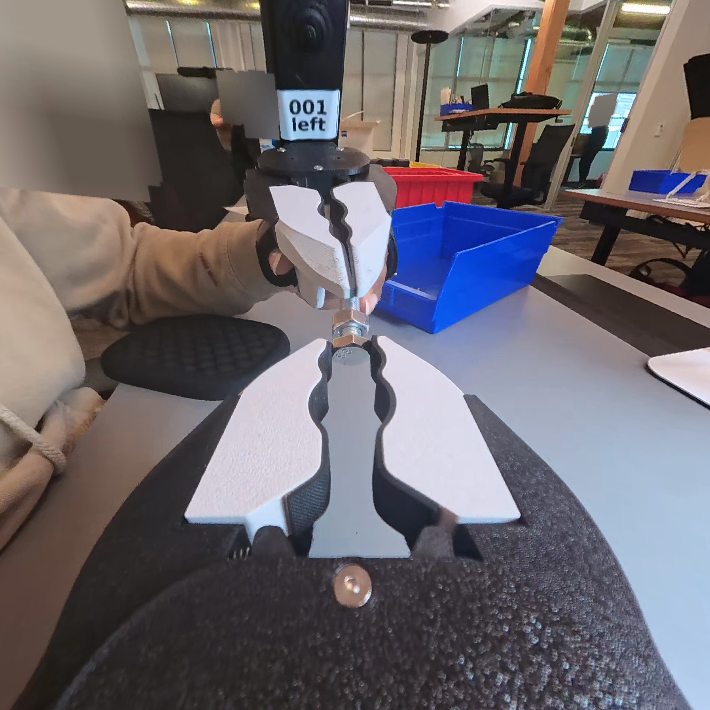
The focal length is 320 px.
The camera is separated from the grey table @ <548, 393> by 11.8 in.
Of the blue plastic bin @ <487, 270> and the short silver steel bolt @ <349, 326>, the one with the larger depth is the blue plastic bin.
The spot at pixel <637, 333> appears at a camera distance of 15.7 in.
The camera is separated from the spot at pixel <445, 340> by 15.0 in.
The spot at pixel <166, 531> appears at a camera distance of 2.4 in.
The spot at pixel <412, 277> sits 21.7 in from the camera.
